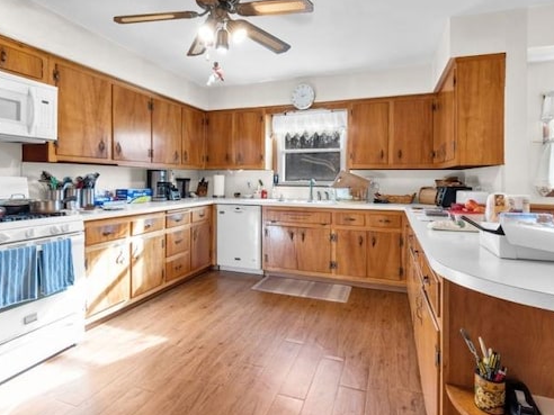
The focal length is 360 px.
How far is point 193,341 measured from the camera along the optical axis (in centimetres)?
260

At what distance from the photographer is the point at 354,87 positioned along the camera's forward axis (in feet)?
14.3

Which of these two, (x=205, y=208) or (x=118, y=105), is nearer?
(x=118, y=105)

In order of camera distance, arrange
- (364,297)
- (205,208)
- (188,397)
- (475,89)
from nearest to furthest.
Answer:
(188,397)
(475,89)
(364,297)
(205,208)

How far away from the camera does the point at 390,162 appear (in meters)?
4.22

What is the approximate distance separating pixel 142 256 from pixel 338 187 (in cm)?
239

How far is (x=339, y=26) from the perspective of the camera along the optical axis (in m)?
3.12

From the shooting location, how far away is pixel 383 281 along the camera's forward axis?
3.85 meters

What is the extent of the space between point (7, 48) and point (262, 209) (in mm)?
2767

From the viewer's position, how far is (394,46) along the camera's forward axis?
359 centimetres

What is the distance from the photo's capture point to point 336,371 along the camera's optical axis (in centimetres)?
223

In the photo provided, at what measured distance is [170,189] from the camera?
4.40 metres

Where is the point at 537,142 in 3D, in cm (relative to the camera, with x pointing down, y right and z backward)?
(-57, 230, -332)

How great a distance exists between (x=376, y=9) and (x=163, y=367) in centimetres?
297

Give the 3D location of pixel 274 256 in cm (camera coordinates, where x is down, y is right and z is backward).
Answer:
(59, -4, -430)

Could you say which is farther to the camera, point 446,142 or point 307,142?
point 307,142

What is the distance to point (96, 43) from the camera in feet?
10.4

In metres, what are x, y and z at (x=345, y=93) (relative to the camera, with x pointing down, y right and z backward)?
(-1.35, 0.81, -4.41)

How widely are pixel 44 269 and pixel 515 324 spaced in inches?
94.5

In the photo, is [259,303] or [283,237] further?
[283,237]

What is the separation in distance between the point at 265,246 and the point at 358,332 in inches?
69.9

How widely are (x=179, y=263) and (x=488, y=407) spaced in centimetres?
323

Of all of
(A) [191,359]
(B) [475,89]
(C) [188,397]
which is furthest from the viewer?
(B) [475,89]
